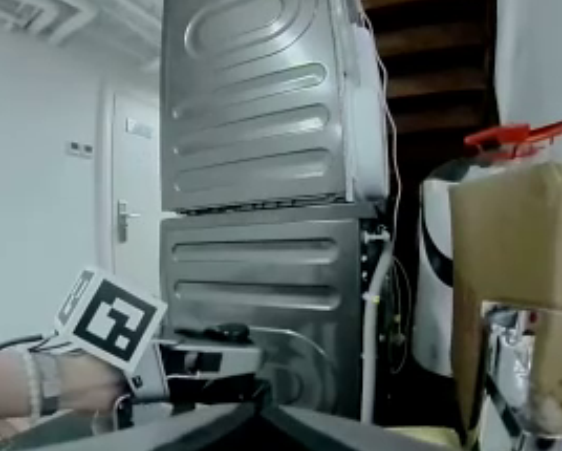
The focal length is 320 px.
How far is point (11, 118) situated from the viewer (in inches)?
60.16

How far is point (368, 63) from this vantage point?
2.461 ft

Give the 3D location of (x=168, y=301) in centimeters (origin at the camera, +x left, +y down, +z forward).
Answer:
(29.1, 19.5, 77.2)

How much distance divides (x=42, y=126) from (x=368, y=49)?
6.694 feet

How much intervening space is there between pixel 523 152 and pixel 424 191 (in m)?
0.846

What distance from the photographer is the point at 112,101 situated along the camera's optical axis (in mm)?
2256

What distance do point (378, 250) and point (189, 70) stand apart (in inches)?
25.11

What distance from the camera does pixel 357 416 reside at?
0.592 metres

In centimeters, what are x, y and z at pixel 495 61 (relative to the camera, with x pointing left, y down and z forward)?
(-121.9, -93.3, 153.7)

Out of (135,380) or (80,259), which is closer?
(135,380)

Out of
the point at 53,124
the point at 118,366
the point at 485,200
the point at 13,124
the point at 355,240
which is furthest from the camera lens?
the point at 53,124

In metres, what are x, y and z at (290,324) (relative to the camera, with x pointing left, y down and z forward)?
(-0.022, 0.208, 0.647)

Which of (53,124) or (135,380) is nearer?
(135,380)

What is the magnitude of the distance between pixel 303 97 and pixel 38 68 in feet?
6.884

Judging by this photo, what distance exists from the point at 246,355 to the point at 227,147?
0.527m

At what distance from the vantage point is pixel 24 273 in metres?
1.580

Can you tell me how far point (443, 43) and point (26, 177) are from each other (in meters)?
2.573

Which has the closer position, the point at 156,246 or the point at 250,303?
the point at 250,303

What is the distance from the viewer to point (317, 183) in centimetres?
63.3

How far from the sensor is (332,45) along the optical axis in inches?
24.84

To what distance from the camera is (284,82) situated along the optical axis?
0.665 meters

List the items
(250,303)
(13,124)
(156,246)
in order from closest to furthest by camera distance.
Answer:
(250,303), (13,124), (156,246)

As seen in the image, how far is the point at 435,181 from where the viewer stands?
1.252 m
